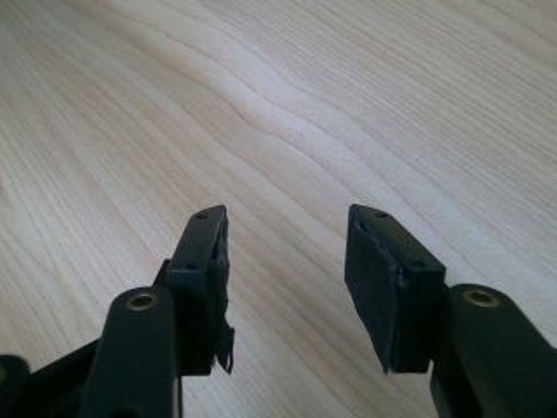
[request] At what distance from the camera does the surface at (418, 117) appear (centimeters)? A rough figure will do. Number only.
[reply] 17
[request] How distant is the surface at (300, 248) from the surface at (305, 185) (centimeters)? A rough figure will do. Number only.
[reply] 3
[request] How far does the surface at (138, 234) lie from the point of view of this shot (centimeters)? A rough figure will do. Number only.
[reply] 16
[request] Tell me the distance from the viewpoint to the surface at (249, 251). (in centimeters) A rough figure will do. Number only.
[reply] 15
[request] Can you estimate how far the surface at (361, 25) is from the surface at (138, 234) (centimeters)? A rough figure will do. Number only.
[reply] 14
[request] Range to the surface at (361, 25) (centimeters)? A rough figure will do. Number only.
[reply] 18
[request] Which one is closer up, the surface at (140, 91) or the surface at (300, 248)?
[reply] surface at (300, 248)
[request] Find the depth of the surface at (305, 185). (in centimeters) A rough figure will do. Number only.
[reply] 16
